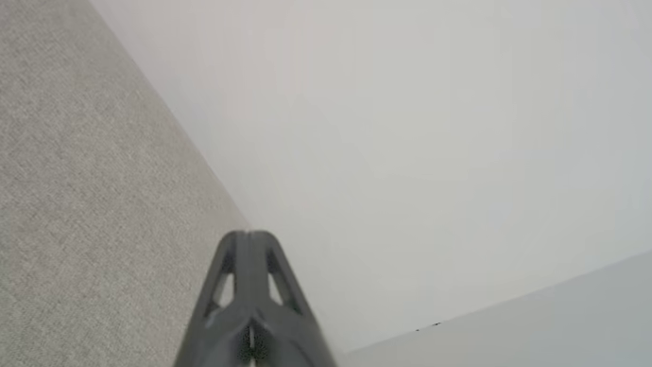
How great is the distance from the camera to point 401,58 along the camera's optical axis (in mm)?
615

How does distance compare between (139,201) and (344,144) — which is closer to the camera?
(139,201)

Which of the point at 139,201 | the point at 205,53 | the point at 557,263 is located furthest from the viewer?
the point at 557,263

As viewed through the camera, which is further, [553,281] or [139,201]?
[553,281]

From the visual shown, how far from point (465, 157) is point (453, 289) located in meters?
0.274

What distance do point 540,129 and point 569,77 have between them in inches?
3.19

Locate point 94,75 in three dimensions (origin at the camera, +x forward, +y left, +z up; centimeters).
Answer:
(31.9, 17.0, 8.0)

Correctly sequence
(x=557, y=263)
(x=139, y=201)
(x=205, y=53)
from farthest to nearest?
(x=557, y=263)
(x=205, y=53)
(x=139, y=201)

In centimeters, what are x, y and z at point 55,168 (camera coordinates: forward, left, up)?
(23.5, 14.7, 0.8)

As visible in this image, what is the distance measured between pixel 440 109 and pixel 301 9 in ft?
0.767

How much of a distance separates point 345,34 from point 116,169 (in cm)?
38.5

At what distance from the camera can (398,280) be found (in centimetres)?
84.4

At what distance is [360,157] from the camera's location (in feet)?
2.280

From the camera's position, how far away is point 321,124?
65.8 centimetres

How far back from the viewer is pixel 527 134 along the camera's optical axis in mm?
697

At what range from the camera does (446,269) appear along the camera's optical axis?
0.839 m

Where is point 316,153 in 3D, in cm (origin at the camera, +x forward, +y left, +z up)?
(68.4, 1.6, 4.4)

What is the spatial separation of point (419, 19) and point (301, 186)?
28.4cm

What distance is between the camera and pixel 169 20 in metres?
0.552

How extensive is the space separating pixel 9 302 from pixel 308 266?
0.643 metres

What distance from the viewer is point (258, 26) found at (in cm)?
57.3

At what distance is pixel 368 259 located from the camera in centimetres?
81.3
